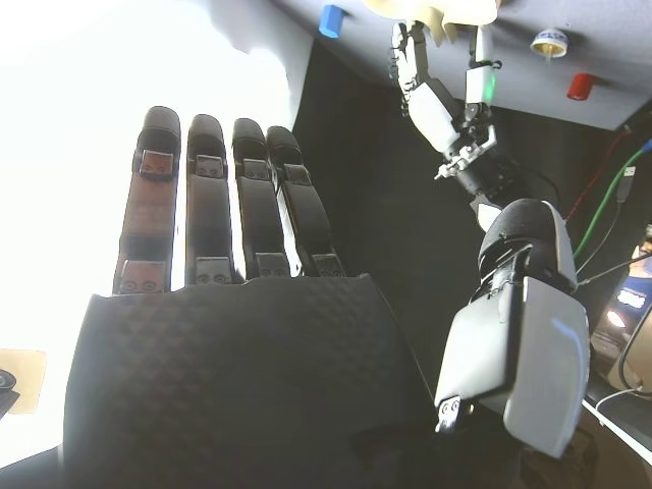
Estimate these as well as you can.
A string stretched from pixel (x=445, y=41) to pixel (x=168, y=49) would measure 40.6 cm.
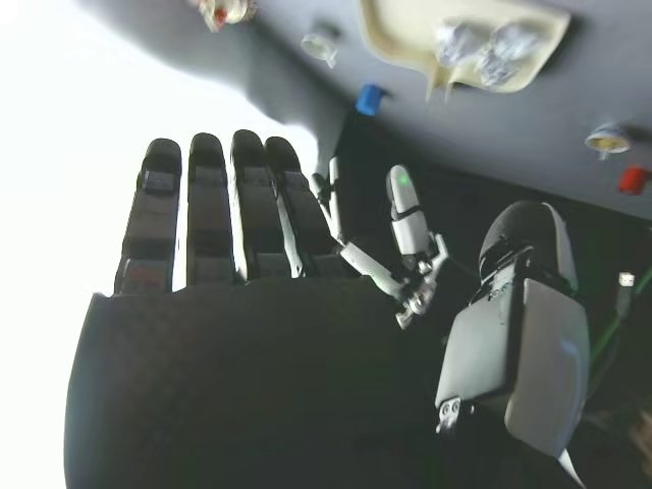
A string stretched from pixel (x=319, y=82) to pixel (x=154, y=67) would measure 26.3 cm.
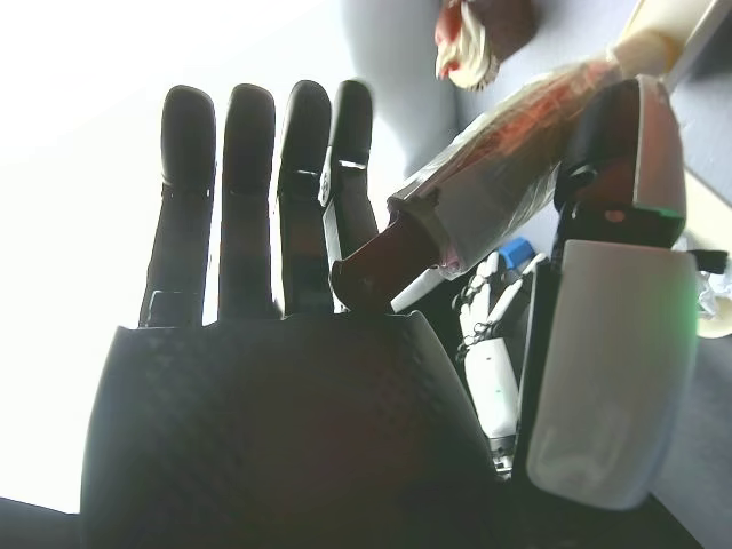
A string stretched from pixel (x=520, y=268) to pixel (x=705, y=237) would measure 21.8 cm.
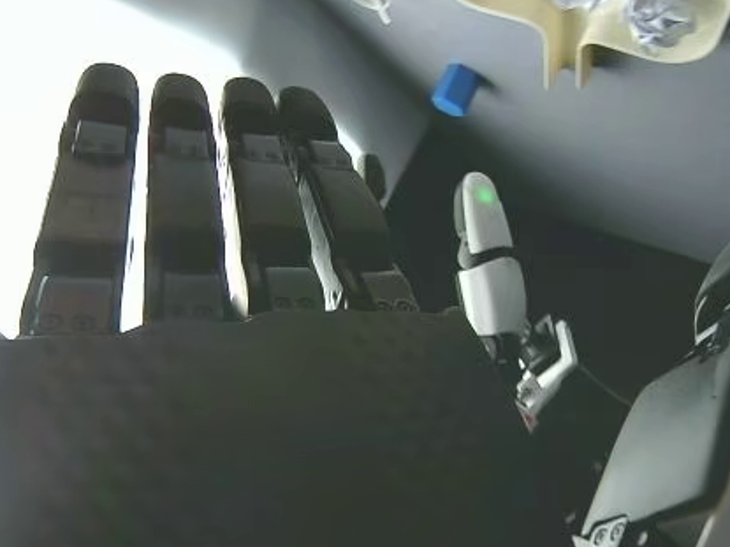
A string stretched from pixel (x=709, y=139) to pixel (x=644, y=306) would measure 29.9 cm.
